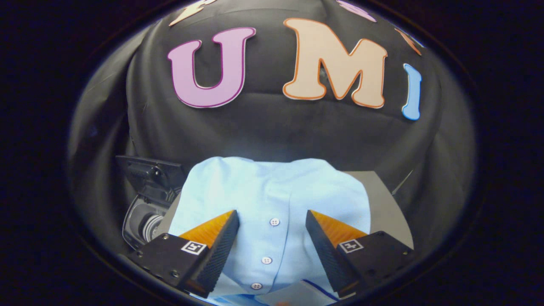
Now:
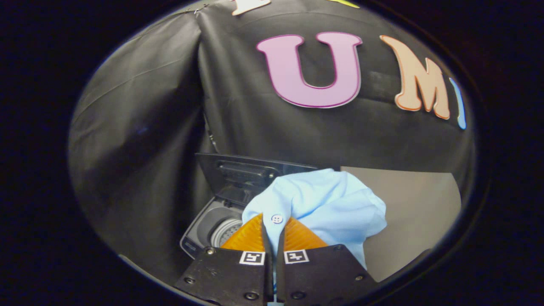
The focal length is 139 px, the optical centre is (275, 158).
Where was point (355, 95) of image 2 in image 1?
[240, 91]
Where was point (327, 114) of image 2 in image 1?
[219, 112]
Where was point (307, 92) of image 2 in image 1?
[199, 93]
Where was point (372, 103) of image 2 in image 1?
[262, 96]
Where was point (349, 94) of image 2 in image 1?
[234, 90]
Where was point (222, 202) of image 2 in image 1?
[142, 199]
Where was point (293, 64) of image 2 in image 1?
[190, 68]
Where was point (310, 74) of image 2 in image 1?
[201, 76]
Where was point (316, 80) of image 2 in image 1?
[206, 80]
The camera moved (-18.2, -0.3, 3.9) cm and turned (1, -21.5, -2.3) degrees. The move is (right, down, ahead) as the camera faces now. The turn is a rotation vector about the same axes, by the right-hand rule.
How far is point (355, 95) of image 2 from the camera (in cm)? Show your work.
Match in image 1: (240, 91)
Lens distortion: too large to triangulate
Depth by eye: about 30.3 cm
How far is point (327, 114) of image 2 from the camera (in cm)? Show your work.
Match in image 1: (219, 112)
Lens distortion: too large to triangulate
Depth by eye: about 38.5 cm
